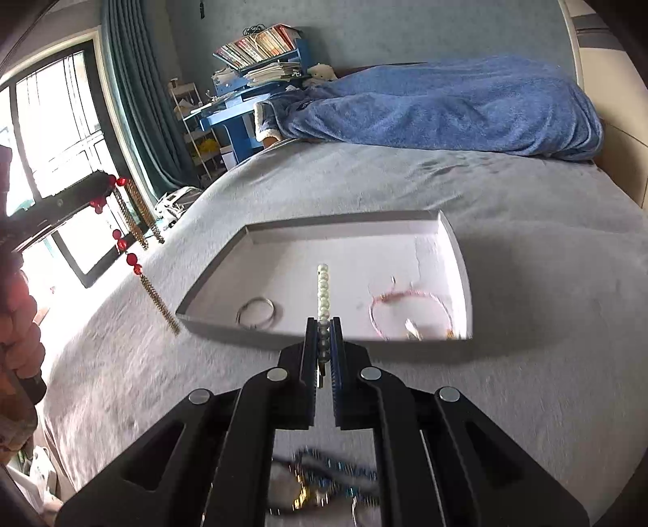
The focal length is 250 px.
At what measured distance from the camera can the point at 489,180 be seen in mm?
419

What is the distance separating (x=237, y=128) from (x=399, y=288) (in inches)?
77.33

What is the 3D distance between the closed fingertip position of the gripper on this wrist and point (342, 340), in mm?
30

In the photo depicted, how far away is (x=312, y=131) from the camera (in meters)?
0.873

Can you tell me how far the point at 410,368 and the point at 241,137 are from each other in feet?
6.693

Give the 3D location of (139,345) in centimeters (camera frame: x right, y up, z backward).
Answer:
(-25.3, -11.1, -26.6)

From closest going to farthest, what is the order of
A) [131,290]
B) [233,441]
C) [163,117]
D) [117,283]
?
[233,441], [131,290], [117,283], [163,117]

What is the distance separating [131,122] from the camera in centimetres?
121.4

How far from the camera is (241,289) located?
31.3cm

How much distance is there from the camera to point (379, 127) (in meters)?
0.768

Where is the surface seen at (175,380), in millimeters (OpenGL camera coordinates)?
(-157, -123, -215)

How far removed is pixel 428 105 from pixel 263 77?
84.8cm

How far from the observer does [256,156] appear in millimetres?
781

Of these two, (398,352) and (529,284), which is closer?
(398,352)

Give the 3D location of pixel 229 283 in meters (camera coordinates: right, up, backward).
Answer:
(-0.125, -0.024, -0.323)

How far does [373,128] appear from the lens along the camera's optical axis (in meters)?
0.784

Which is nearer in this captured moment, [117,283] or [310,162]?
[117,283]

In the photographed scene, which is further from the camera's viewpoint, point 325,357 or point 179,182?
point 179,182

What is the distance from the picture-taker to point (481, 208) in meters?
0.347

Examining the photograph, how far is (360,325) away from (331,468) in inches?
5.19

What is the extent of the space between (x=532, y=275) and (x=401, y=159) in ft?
1.610

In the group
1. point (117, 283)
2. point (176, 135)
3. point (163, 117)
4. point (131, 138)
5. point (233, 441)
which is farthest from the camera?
point (176, 135)

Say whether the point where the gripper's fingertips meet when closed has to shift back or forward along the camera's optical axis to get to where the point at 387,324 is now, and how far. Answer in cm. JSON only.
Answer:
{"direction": "forward", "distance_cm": 9.3}

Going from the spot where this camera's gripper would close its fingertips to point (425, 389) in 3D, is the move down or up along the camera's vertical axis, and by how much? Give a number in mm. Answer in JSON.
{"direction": "down", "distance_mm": 60}

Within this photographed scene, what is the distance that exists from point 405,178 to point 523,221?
10.15 inches

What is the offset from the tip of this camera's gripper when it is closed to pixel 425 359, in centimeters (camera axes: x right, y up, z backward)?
(8.2, -3.8, -4.7)

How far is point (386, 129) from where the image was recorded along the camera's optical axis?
29.84 inches
